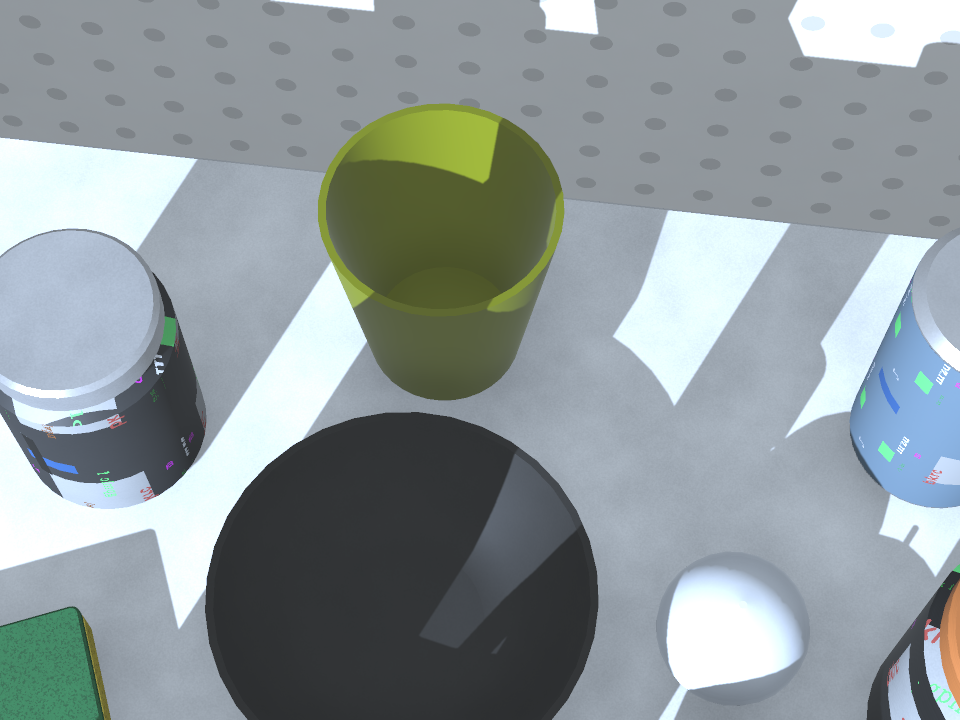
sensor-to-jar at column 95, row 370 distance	61.3 cm
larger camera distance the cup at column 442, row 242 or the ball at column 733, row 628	The cup
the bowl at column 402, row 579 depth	68.9 cm
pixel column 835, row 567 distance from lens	69.6 cm
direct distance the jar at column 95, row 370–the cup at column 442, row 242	17.8 cm
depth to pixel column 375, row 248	71.4 cm
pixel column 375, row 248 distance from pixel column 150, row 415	12.3 cm
